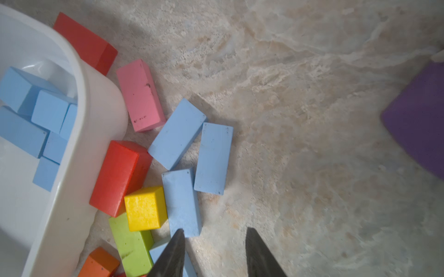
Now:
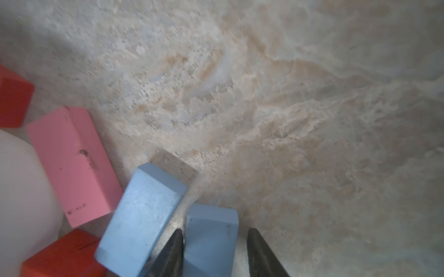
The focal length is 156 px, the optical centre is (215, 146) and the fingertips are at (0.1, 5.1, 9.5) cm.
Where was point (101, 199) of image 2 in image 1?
[156, 113]
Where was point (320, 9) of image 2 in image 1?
[285, 14]
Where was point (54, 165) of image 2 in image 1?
[129, 92]
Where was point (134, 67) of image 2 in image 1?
[178, 43]
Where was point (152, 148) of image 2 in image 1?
[185, 90]
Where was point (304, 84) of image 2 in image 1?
[276, 55]
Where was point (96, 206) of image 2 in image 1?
[152, 117]
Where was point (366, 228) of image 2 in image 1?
[315, 142]
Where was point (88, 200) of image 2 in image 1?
[147, 113]
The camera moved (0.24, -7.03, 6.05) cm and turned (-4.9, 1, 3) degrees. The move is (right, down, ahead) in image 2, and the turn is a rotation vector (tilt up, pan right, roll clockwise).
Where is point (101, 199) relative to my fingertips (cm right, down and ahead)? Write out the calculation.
Match in image 1: (156, 113)
Lens distortion: small
Corrected for the turn = (156, 113) rotated by (4.9, -1, -3) degrees = (150, 102)
Parallax in y = 102 − 199 = -97 px
Pixels from centre = 102 − 146 = -44 px
Depth = (focal length × move down − pixels from centre × move ahead) / parallax = (156 × (-7.03) − (-44) × 6.05) / (-97) = (-1096.68 − (-266.2)) / (-97) = -830.48 / (-97) = 8.6 cm
Right of the camera ≈ -6.3 cm
Down from the camera ≈ 2.7 cm
Offset = (right, down, depth) − fingertips = (-6.3, 2.7, 8.6) − (0.1, 5.1, 9.5) = (-6.4, -2.4, -0.9) cm
Would closing now pinch that exact spot? no
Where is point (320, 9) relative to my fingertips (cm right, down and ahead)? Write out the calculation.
Match in image 1: (285, 14)
Lens distortion: small
Corrected for the turn = (285, 14) rotated by (4.9, -1, -3) degrees = (280, -13)
Parallax in x = 280 − 320 = -40 px
Pixels from centre = 280 − 215 = 65 px
Depth = (focal length × move right − pixels from centre × move ahead) / parallax = (156 × 0.24 − 65 × 6.05) / (-40) = (37.44 − 393.25) / (-40) = -355.81 / (-40) = 8.9 cm
Right of the camera ≈ 6.0 cm
Down from the camera ≈ -7.3 cm
Offset = (right, down, depth) − fingertips = (6.0, -7.3, 8.9) − (0.1, 5.1, 9.5) = (5.9, -12.4, -0.6) cm
Would closing now pinch that exact spot? no
